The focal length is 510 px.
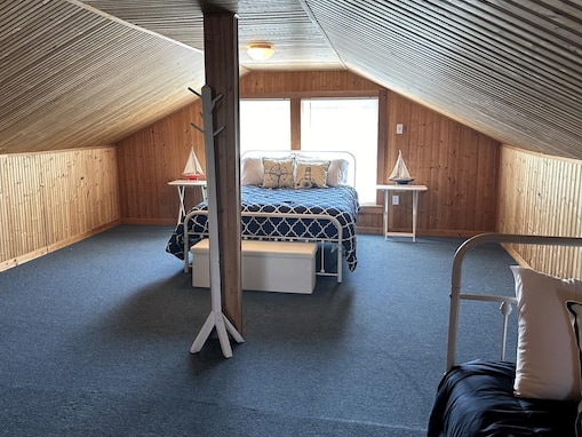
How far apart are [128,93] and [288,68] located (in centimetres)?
202

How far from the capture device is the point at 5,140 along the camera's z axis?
4475 mm

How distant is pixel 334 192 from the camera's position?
17.9ft

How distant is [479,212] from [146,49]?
13.9 ft

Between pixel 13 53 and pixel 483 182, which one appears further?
pixel 483 182

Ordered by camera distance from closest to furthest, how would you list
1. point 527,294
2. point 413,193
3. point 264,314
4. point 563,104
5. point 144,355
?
point 527,294
point 563,104
point 144,355
point 264,314
point 413,193

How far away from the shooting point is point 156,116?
20.9 feet

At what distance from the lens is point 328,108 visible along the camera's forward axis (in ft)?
21.3

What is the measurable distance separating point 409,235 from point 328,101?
1.94 meters

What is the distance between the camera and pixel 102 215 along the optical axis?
6.56 meters

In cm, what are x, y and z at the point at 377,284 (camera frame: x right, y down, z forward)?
(75, 57, 450)

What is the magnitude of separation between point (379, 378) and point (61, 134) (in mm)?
4082

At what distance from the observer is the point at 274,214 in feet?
14.9

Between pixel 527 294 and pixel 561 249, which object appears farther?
pixel 561 249

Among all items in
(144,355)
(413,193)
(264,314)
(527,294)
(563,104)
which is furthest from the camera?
(413,193)

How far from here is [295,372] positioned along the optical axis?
293 cm

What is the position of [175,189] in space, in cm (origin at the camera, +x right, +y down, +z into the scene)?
(-155, -39, 680)

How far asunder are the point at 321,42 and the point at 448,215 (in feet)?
9.60

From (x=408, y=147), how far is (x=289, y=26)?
2984 millimetres

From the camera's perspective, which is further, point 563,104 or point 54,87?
point 54,87

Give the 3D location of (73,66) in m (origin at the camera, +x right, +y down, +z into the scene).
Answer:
(-1.66, -1.16, 3.82)

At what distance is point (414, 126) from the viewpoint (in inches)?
245

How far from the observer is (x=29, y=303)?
3925mm
